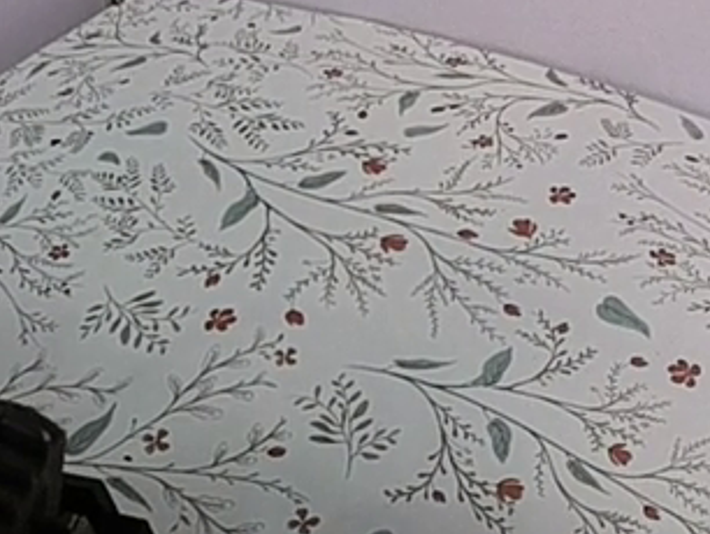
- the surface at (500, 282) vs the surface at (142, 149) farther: the surface at (142, 149)
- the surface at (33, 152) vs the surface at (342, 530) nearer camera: the surface at (342, 530)
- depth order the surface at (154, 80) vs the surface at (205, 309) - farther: the surface at (154, 80)
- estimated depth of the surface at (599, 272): 16.3 inches
